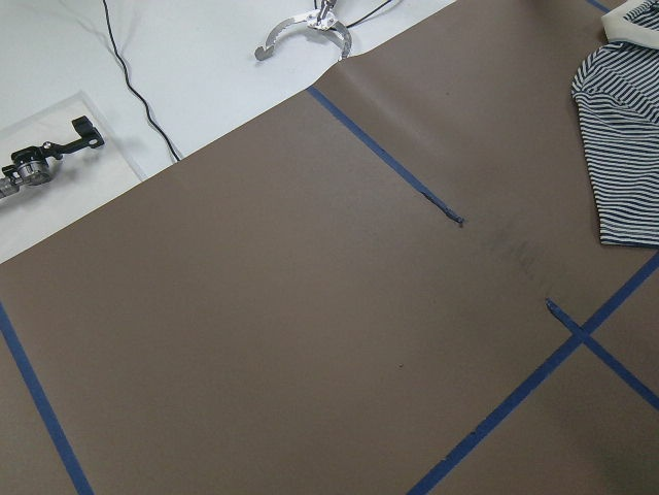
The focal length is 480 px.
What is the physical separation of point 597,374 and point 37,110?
2.617 feet

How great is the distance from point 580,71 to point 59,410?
66.3cm

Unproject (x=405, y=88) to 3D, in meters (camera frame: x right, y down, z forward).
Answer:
(0.090, -0.195, 0.576)

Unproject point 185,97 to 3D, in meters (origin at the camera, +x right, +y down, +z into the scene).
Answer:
(-0.217, -0.230, 0.722)

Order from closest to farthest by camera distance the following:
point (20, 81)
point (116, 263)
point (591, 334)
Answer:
point (591, 334), point (116, 263), point (20, 81)

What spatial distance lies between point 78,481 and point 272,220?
28.0cm

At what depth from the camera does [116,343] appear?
0.43 meters

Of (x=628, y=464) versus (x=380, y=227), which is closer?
(x=628, y=464)

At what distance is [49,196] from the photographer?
639 mm

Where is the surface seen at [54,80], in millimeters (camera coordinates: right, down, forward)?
(-430, -263, 743)

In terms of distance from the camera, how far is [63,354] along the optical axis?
16.86 inches

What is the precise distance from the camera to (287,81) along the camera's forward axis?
733mm

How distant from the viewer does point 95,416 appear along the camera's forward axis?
0.40m

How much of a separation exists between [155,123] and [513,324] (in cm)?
55.6

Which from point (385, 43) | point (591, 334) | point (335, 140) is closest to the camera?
point (591, 334)

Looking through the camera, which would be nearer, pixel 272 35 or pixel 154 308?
pixel 154 308

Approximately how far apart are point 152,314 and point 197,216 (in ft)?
0.36

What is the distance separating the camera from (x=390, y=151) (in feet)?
1.74

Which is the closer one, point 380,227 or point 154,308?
point 154,308

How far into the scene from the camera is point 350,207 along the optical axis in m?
0.50

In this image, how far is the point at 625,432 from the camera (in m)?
0.39

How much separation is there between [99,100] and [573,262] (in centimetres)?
68.0

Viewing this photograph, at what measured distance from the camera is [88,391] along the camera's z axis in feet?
1.35
